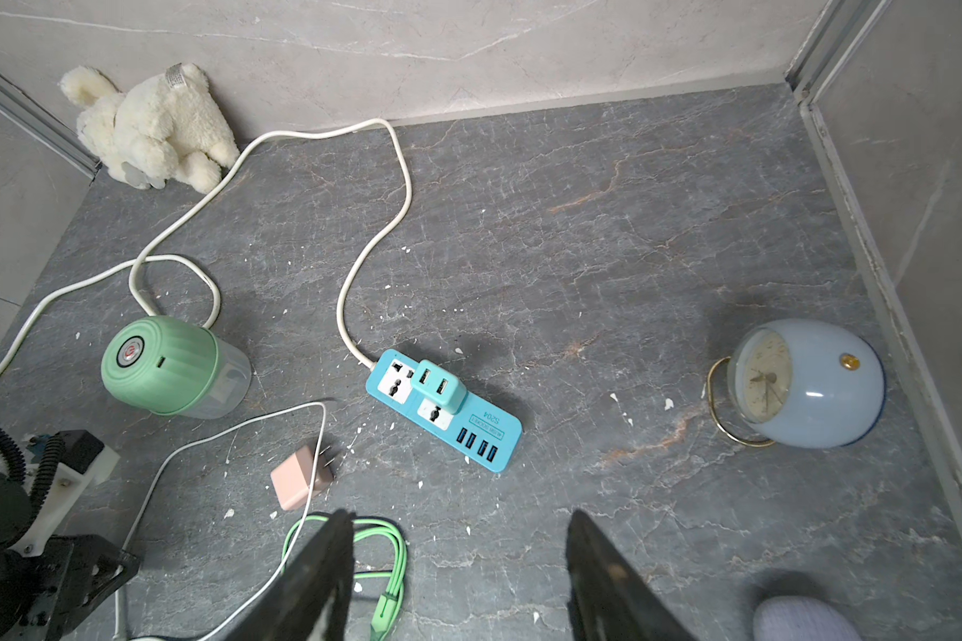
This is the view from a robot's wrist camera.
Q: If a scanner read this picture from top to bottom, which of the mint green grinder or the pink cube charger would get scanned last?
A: The pink cube charger
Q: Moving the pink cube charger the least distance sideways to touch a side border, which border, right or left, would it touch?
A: Left
